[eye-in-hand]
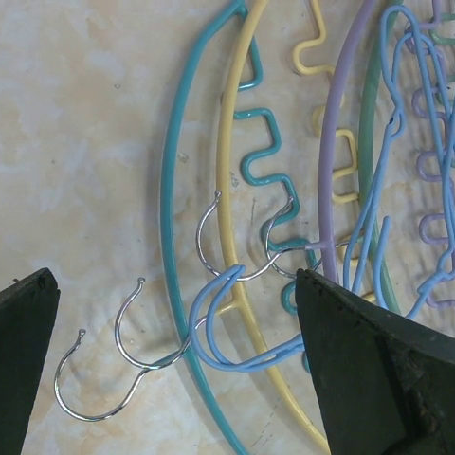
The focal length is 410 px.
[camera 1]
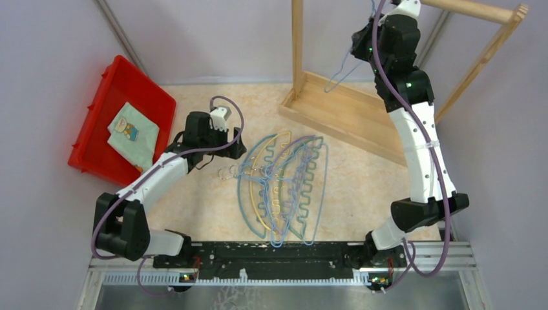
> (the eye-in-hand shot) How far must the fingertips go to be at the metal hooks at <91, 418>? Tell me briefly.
Measured from the fingertips, the metal hooks at <91, 418> is 5.6in away.
